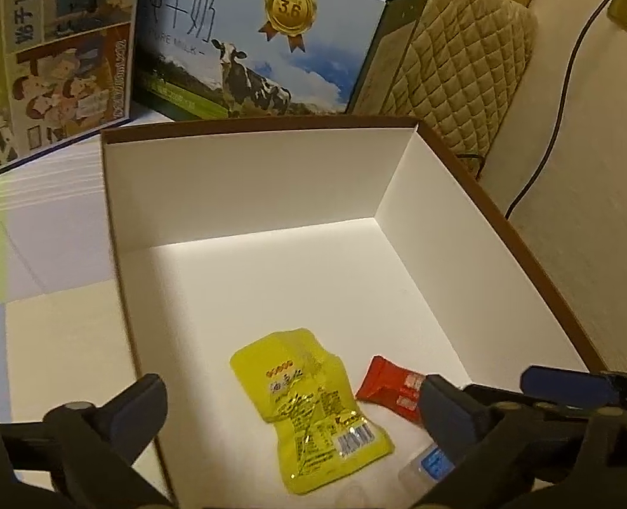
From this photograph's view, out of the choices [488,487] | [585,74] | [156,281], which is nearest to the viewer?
[488,487]

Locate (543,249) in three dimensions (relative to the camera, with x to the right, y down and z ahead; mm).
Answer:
(409, -11, 774)

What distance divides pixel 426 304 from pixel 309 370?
13.7 centimetres

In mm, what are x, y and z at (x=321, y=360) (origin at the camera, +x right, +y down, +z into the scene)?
(6, 75, 327)

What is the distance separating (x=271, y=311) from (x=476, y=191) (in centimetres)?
17.6

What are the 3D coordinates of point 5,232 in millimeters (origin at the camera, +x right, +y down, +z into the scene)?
(-250, -20, 329)

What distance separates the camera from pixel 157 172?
11.89 inches

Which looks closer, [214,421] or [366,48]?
[214,421]

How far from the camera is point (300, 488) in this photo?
0.265 meters

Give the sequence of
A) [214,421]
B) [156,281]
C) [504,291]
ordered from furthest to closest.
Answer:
[156,281]
[504,291]
[214,421]

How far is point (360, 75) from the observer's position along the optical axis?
351 mm

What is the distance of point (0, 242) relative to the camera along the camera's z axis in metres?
0.321

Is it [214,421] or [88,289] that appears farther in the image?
[88,289]

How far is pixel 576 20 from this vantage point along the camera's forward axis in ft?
1.988

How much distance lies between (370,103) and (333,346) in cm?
22.7

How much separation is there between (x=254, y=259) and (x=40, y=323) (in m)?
0.174

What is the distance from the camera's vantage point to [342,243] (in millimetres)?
416

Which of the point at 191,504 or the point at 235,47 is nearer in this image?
the point at 191,504

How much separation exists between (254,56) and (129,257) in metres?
0.197

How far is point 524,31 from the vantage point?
2.117 ft

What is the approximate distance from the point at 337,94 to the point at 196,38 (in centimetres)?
14.7

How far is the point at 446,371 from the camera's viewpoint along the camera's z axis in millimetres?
357

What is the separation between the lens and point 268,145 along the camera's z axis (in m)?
0.326
